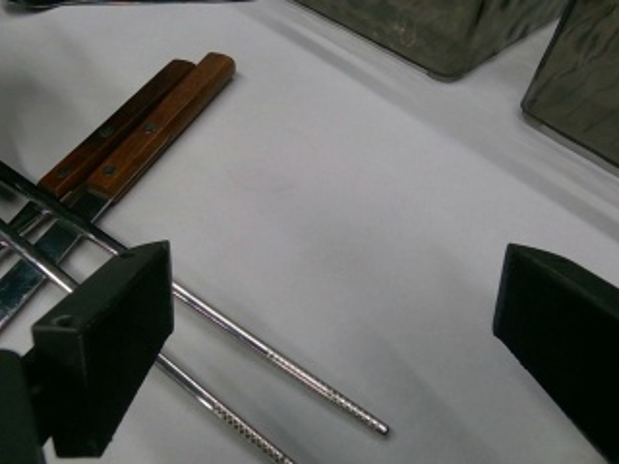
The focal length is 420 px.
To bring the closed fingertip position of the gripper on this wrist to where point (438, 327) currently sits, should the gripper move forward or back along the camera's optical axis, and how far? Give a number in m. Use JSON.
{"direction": "forward", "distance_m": 0.021}

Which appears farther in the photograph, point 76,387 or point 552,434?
point 552,434

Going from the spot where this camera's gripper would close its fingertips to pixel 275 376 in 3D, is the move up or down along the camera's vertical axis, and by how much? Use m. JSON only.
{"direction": "down", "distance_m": 0.037}

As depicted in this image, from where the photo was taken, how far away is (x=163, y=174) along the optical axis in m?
0.178

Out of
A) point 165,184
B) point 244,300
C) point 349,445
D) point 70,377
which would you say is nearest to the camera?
point 70,377

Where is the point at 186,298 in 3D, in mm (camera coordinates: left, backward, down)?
(42, -141, 23)

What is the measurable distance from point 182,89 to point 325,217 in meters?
0.096

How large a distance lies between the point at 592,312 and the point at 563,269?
0.012m

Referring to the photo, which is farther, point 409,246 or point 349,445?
point 409,246

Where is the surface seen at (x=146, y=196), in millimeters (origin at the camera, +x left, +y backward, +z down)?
(68, -171, -15)

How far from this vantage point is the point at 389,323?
13.5cm

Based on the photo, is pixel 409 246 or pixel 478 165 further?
pixel 478 165

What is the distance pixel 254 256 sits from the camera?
0.152 metres

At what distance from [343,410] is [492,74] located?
0.586 feet

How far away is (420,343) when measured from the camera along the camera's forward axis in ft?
0.430

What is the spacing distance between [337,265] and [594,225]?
0.094 m

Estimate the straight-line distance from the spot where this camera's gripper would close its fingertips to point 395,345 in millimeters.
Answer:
40

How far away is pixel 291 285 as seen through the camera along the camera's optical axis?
14.4 centimetres

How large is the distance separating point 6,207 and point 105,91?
3.23 inches

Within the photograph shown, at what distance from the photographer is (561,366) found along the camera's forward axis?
0.079 metres

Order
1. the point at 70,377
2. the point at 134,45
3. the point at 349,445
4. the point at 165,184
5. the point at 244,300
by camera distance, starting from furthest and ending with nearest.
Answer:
the point at 134,45 > the point at 165,184 > the point at 244,300 > the point at 349,445 > the point at 70,377

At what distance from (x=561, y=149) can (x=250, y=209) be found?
13.2cm

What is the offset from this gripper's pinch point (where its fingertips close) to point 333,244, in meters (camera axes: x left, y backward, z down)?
(-0.005, -0.041, -0.002)

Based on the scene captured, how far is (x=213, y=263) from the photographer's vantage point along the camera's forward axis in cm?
15.0

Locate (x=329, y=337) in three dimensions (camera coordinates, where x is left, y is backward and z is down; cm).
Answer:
(-0.6, -13.3, 3.3)

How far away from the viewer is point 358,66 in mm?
220

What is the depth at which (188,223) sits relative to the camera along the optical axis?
16.2 cm
